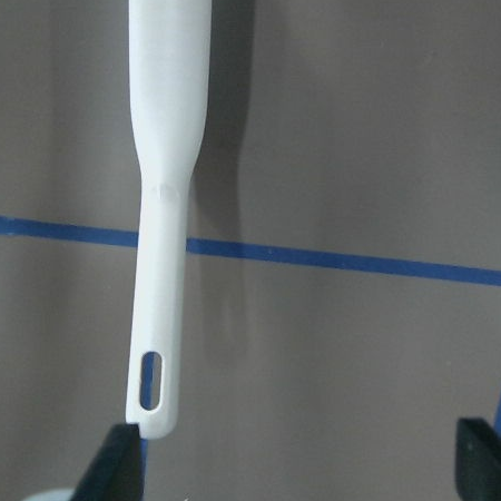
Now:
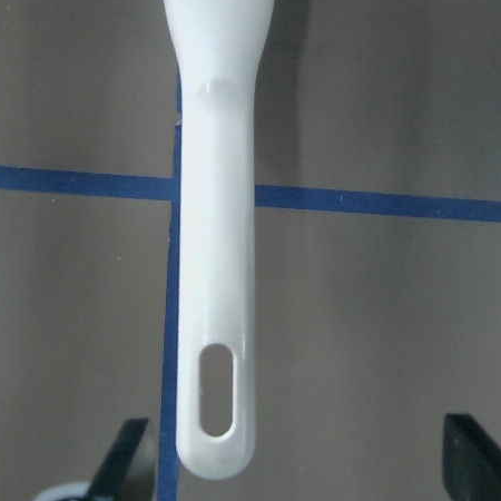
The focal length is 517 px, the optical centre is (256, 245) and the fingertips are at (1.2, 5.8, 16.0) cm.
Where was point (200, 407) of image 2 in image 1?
[140, 391]
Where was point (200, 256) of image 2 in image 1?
[145, 295]
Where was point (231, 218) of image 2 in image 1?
[165, 272]
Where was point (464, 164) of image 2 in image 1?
[363, 231]
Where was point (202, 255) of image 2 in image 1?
[146, 294]
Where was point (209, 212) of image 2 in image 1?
[152, 267]
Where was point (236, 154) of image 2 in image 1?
[172, 230]
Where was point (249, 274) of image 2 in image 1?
[177, 308]
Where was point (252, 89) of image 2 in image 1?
[186, 189]
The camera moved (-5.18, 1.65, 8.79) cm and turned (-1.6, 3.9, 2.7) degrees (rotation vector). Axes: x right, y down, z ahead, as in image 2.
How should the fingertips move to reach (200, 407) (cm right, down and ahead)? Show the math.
Same point in image 1: (140, 391)
Lens distortion: small
With the camera's turn undone = (140, 391) rotated by (1.6, -3.9, -2.7) degrees = (110, 384)
Parallax in x = 110 - 200 = -90 px
Pixels from centre = 110 - 256 = -146 px
Depth = (focal length × move right - pixels from centre × move ahead) / parallax = (517 × (-5.18) - (-146) × 8.79) / (-90) = (-2678.06 - (-1283.34)) / (-90) = -1394.72 / (-90) = 15.5 cm
Right of the camera = (x - centre x) × depth / focal length = (200 - 256) × 15.5 / 517 = -1.7 cm
Down from the camera = (y - centre y) × depth / focal length = (407 - 245) × 15.5 / 517 = 4.9 cm
Offset = (right, down, depth) - fingertips = (-1.7, 4.9, 15.5) - (1.2, 5.8, 16.0) = (-2.9, -0.9, -0.5) cm
Between the fingers? maybe
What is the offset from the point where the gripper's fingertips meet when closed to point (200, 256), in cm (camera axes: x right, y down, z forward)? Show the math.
Same point in image 1: (145, 295)
Lens distortion: small
With the camera's turn undone = (145, 295) rotated by (1.6, -3.9, -2.7) degrees = (110, 287)
Parallax in x = 110 - 200 = -90 px
Pixels from centre = 110 - 256 = -146 px
Depth = (focal length × move right - pixels from centre × move ahead) / parallax = (517 × (-5.18) - (-146) × 8.79) / (-90) = (-2678.06 - (-1283.34)) / (-90) = -1394.72 / (-90) = 15.5 cm
Right of the camera = (x - centre x) × depth / focal length = (200 - 256) × 15.5 / 517 = -1.7 cm
Down from the camera = (y - centre y) × depth / focal length = (256 - 245) × 15.5 / 517 = 0.3 cm
Offset = (right, down, depth) - fingertips = (-1.7, 0.3, 15.5) - (1.2, 5.8, 16.0) = (-2.9, -5.5, -0.5) cm
Between the fingers? no
